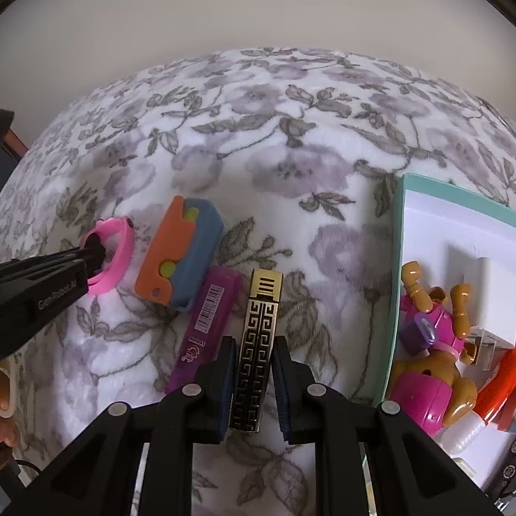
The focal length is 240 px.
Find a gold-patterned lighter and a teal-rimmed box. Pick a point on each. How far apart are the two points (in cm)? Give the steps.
Gold-patterned lighter: pixel (260, 329), depth ≈ 11.0 cm
Teal-rimmed box: pixel (399, 246), depth ≈ 10.3 cm
Difference in the image plane ≈ 7.8 cm
Depth difference = 11.0 - 10.3 = 0.7 cm
Straight-line distance = √(difference in the image plane² + depth difference²) = √(7.8² + 0.7²) = 7.8 cm
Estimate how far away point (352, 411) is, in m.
0.069
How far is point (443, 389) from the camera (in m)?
0.066
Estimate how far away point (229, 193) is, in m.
0.166
